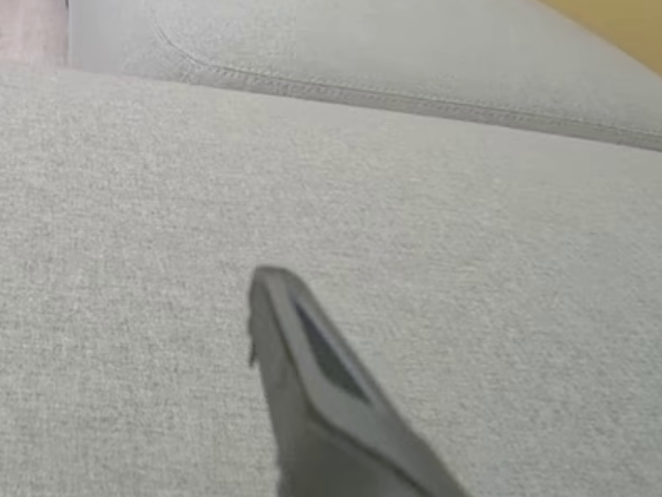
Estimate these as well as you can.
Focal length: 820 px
Along the camera's viewing axis, the spot at pixel (585,362) is 306 mm out.
From the lens, the spot at pixel (575,476) is about 259 mm away.
The spot at pixel (276,47) is at a depth of 681 mm.
